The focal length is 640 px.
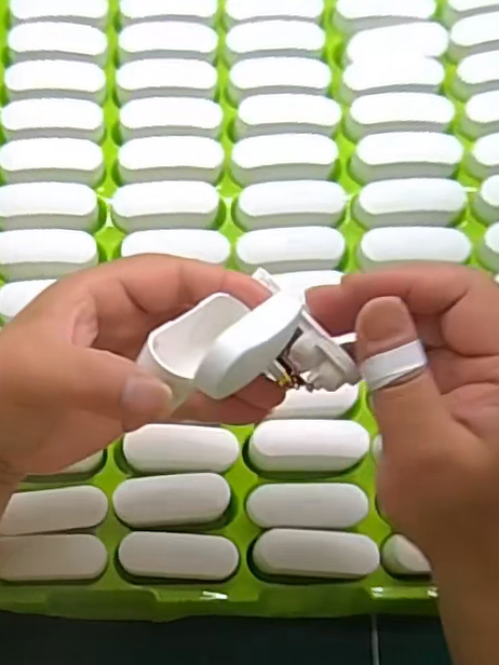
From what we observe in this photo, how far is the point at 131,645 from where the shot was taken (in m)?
0.500

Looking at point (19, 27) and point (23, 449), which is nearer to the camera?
point (23, 449)

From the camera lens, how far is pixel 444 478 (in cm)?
24.3

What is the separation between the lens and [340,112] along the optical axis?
0.470 meters

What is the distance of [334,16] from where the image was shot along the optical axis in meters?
0.515

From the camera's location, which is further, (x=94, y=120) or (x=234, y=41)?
(x=234, y=41)

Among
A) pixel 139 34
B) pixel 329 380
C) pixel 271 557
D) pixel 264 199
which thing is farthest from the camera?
pixel 139 34

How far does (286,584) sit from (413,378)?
16.7cm

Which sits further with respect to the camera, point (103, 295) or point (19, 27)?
point (19, 27)

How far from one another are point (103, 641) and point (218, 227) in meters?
0.347

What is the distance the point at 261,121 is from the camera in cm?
46.1

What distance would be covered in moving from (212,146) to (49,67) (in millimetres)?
119

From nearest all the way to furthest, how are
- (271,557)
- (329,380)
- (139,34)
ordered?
(329,380), (271,557), (139,34)

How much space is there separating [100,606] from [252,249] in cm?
23.2

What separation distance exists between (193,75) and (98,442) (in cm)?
27.8

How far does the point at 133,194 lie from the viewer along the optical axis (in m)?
0.422

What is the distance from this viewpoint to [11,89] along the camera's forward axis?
0.442 metres

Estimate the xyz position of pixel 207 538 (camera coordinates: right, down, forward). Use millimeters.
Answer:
(-24, 116, 343)

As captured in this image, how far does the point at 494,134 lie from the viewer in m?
0.476

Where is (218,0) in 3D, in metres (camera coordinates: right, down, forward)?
(-0.029, -0.213, 0.500)

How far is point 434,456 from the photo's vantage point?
0.243 m

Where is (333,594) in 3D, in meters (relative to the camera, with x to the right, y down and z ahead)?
(0.047, 0.150, 0.354)

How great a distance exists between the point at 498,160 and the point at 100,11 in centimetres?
27.7
